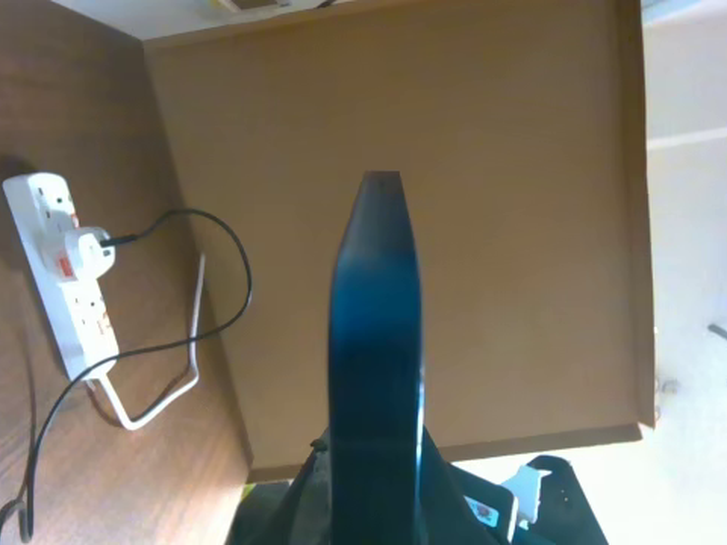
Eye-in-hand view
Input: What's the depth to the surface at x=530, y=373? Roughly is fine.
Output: Around 0.92 m
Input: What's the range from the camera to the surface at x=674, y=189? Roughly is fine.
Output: Around 2.21 m
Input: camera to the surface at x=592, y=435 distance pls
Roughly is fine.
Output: Around 0.94 m
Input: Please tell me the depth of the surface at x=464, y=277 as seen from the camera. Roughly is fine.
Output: Around 0.88 m
